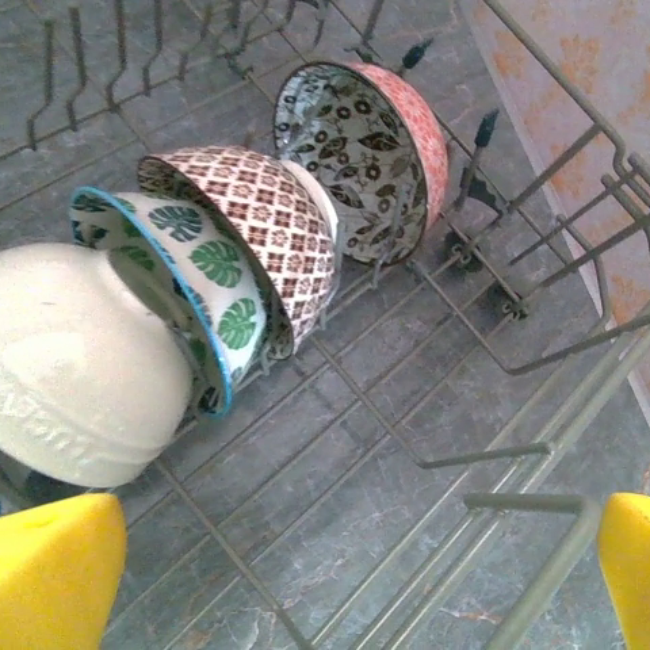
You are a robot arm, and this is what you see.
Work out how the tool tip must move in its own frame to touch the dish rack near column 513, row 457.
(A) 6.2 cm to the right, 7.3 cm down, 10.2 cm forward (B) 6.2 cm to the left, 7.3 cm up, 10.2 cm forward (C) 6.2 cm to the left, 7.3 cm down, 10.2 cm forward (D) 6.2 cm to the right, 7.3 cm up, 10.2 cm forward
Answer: (A) 6.2 cm to the right, 7.3 cm down, 10.2 cm forward
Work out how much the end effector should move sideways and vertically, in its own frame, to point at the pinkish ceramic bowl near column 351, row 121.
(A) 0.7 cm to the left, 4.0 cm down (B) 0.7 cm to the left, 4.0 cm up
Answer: (B) 0.7 cm to the left, 4.0 cm up
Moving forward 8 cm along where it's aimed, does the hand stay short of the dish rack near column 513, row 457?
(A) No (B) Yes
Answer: (B) Yes
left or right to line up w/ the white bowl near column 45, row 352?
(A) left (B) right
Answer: (A) left
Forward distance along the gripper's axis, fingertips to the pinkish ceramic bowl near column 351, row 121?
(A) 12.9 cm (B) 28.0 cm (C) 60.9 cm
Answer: (B) 28.0 cm
